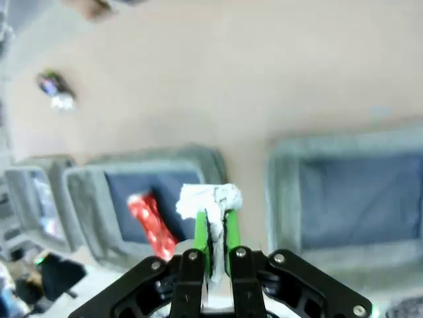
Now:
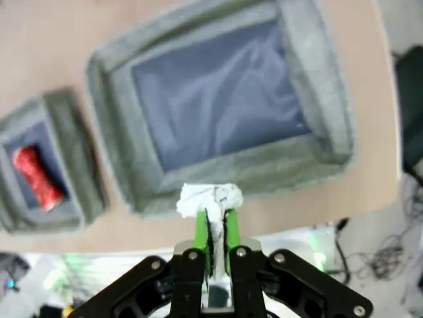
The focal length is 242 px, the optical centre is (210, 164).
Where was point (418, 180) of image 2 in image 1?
out of view
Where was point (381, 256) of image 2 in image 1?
[405, 305]
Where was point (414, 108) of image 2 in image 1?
out of view
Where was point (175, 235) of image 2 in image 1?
hidden
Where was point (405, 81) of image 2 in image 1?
out of view
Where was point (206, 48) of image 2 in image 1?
[371, 157]
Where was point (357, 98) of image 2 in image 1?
out of view
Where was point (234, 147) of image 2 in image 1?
[364, 242]
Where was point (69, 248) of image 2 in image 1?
hidden
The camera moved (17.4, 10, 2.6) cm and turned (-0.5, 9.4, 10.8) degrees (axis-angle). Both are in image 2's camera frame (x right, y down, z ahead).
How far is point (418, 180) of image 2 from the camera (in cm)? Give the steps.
Match in image 1: out of view, so can't triangulate
Estimated depth ≈ 62.7 cm
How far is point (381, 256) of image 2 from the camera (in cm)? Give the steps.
Match in image 1: (405, 305)
Lens distortion: too large to triangulate
Estimated depth ≈ 127.0 cm
